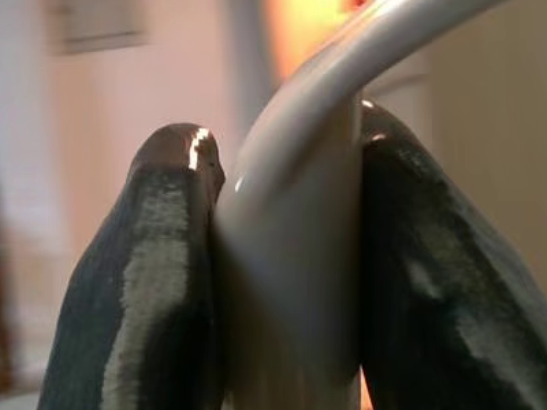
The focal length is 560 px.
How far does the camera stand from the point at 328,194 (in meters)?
0.067

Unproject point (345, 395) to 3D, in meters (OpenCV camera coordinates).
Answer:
(0.009, 0.026, 0.079)

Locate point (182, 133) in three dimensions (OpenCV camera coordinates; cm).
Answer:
(-1.3, -1.0, 8.0)

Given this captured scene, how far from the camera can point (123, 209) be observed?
61 millimetres

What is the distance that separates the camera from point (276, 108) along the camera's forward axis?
68 mm

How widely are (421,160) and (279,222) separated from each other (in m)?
0.020

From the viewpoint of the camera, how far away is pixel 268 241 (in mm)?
66

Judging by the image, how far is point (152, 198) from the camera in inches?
2.41

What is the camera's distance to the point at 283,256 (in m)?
0.067

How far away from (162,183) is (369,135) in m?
0.027

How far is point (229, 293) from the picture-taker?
6.8 cm

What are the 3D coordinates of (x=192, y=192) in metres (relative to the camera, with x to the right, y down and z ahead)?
(-0.009, -0.001, 0.064)

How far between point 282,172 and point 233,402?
3.3cm

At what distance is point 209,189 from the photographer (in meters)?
0.069

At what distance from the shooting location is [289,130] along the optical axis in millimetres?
65

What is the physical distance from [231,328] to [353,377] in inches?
0.79
